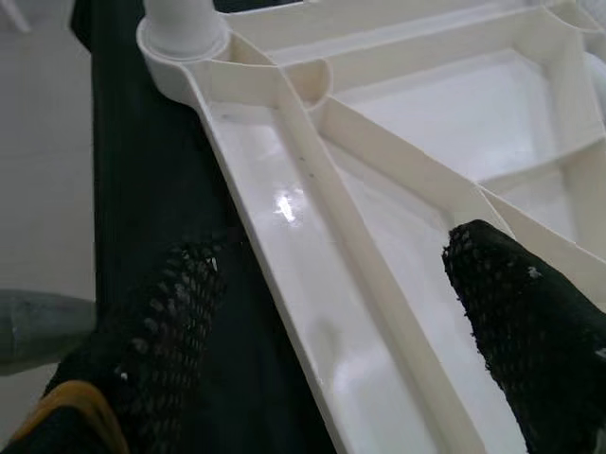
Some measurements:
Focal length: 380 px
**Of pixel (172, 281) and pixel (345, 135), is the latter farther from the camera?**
Yes

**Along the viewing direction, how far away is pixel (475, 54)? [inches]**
10.6 in from the camera.

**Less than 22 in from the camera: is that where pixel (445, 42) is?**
Yes

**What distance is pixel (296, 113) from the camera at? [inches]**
Close to 8.3 in.

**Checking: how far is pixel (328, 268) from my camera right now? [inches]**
Its depth is about 7.3 in.

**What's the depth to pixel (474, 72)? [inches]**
10.4 in or so.

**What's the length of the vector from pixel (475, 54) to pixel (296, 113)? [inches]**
I'd say 5.9 in.

